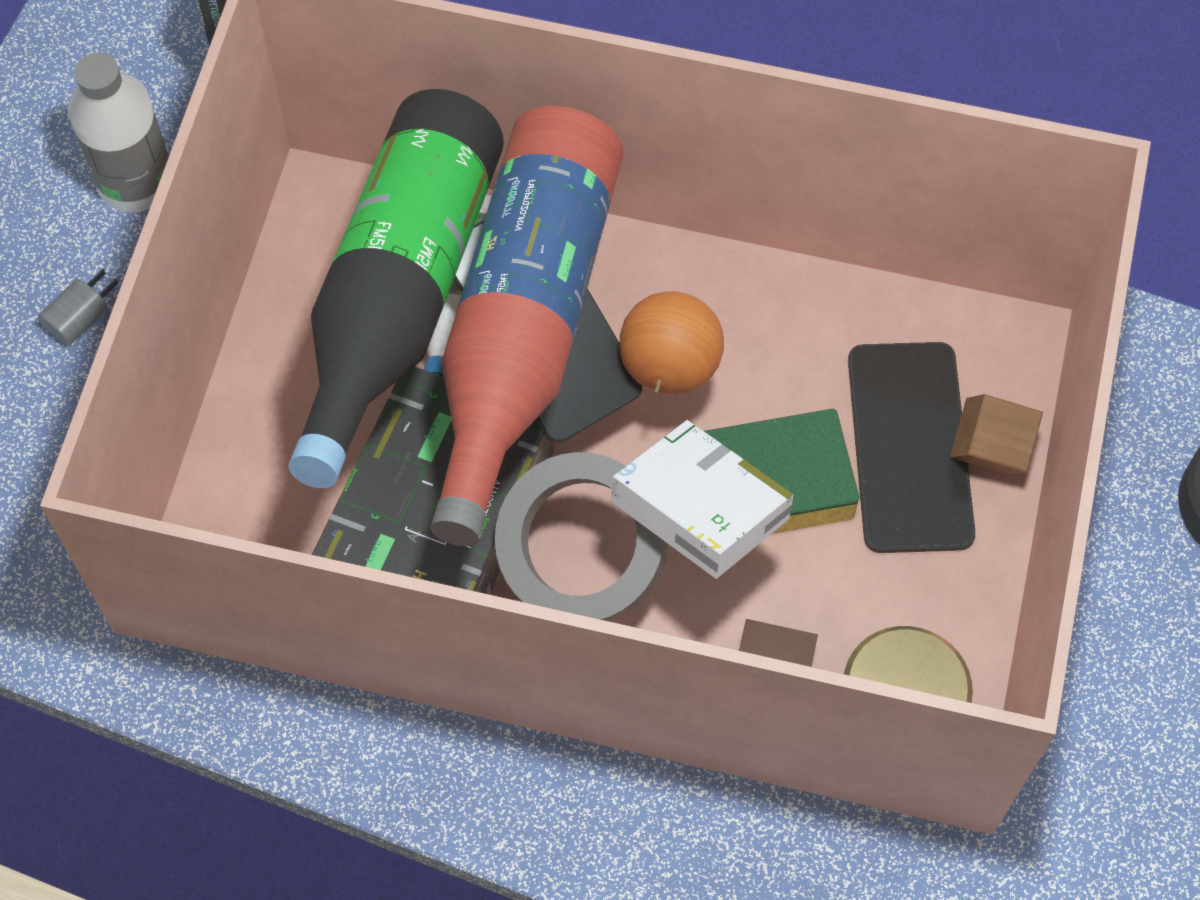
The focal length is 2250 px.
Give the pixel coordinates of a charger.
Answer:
[75,309]

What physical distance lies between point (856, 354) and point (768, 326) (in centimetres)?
6.7

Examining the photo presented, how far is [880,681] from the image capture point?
1.467 m

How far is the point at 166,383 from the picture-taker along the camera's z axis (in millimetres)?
1493

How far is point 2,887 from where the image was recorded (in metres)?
1.203

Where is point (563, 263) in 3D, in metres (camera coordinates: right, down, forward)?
(-0.023, -0.117, 1.416)

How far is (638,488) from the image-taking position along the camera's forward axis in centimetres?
141.2

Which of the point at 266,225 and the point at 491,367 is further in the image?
the point at 266,225

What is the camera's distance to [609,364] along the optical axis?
1517 millimetres

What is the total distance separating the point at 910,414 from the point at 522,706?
13.79 inches

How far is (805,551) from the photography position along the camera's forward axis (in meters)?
1.542

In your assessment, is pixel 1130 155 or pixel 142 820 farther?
pixel 142 820

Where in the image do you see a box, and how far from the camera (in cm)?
(701, 498), 140.9 cm

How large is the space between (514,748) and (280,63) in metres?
0.503

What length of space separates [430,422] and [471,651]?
0.659 feet

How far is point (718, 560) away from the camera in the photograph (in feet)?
4.542

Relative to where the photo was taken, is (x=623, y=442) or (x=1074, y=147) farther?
(x=623, y=442)

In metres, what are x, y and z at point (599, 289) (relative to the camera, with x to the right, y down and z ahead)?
(0.000, -0.116, 1.626)

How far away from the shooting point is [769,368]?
160.0 cm
